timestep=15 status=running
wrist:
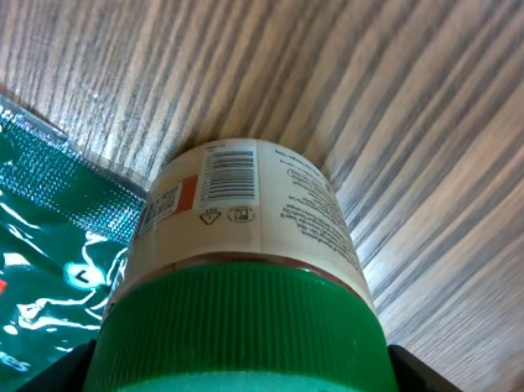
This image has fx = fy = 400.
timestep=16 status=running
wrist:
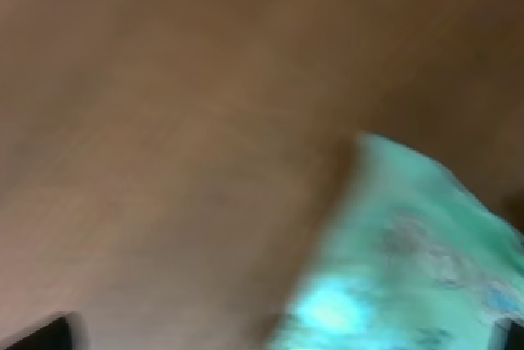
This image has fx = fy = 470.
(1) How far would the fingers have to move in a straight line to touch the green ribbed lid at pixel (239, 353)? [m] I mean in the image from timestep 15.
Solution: 0.034
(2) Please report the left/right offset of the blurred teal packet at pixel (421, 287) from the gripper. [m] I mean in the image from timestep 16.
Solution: 0.046 to the right
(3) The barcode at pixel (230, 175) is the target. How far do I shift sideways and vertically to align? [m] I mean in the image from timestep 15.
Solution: 0.003 to the left, 0.038 up
